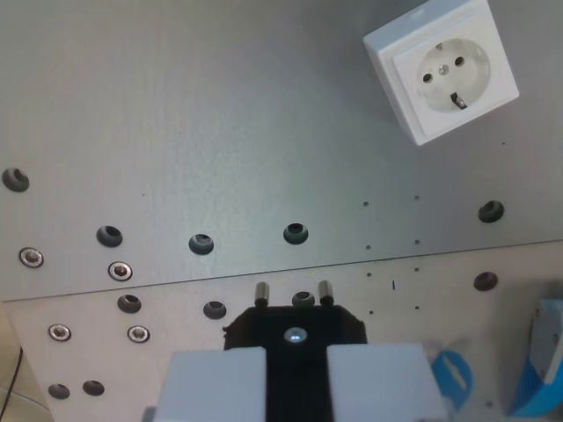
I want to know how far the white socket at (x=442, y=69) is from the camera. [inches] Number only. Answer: 12.0
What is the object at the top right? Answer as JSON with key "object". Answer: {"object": "power socket"}
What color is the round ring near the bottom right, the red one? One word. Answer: Blue
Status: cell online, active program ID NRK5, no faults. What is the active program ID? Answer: The active program ID is NRK5.
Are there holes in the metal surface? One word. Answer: Yes
